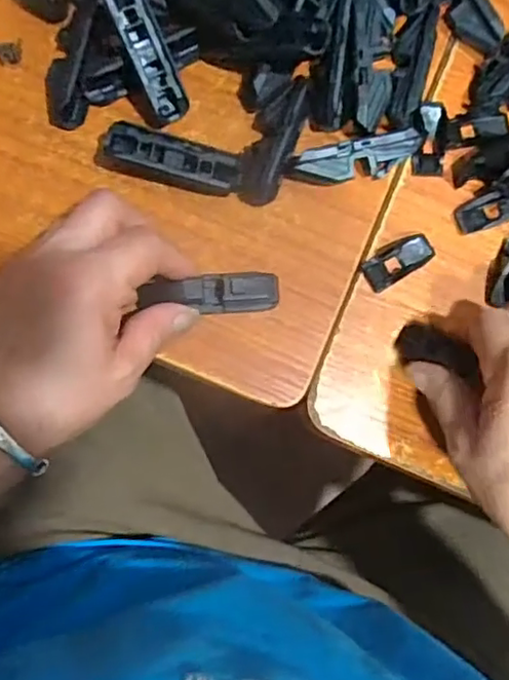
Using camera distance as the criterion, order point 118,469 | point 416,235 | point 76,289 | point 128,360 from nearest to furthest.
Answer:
point 76,289
point 128,360
point 416,235
point 118,469

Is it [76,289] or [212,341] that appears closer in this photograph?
[76,289]

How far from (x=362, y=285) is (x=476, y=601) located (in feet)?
0.80

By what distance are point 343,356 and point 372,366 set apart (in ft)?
0.06

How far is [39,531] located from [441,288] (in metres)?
0.29

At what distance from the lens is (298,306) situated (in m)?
0.36

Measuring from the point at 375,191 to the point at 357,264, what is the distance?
45mm

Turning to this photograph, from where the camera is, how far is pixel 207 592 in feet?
1.10

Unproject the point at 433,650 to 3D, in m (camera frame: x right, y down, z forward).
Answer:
(0.088, 0.152, 0.307)

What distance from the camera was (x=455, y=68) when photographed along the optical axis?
1.284ft

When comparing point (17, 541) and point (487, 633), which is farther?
point (487, 633)

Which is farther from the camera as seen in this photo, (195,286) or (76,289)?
(195,286)

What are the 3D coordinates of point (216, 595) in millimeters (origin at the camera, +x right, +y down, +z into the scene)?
(-20, 136, 330)

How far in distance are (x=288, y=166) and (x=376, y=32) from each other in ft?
0.28

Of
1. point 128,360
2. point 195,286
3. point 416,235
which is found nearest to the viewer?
point 128,360

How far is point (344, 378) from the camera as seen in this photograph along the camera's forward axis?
1.162 feet

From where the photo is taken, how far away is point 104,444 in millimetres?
407

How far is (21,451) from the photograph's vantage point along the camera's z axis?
0.27m

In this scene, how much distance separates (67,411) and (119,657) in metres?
0.10

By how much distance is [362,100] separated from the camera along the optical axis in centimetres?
36.1

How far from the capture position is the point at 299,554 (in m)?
0.44

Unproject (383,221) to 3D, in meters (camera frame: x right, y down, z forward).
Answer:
(0.074, -0.068, 0.372)

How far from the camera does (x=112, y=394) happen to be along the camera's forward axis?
290 millimetres
